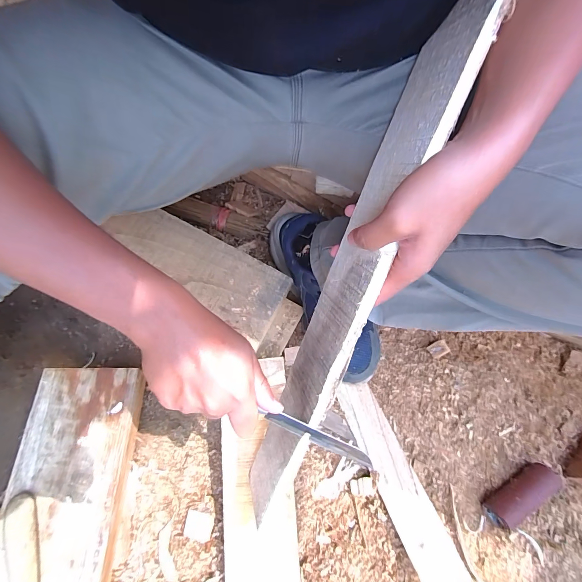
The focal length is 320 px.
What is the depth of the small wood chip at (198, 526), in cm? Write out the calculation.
Endpoints: (202, 511), (194, 541)
True span ≈ 4.2 cm
Span in pixels = sqrt((202 - 194)^2 + (541 - 511)^2) = 31 px
Distance = focal length * true span / span in pixels = 320 * 4.2 / 31 = 43.4 cm
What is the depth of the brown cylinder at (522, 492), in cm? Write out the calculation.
Endpoints: (491, 520), (552, 468)
True span ≈ 11.0 cm
Span in pixels = sqrt((552 - 491)^2 + (520 - 468)^2) = 80 px
Distance = focal length * true span / span in pixels = 320 * 11.0 / 80 = 44.0 cm
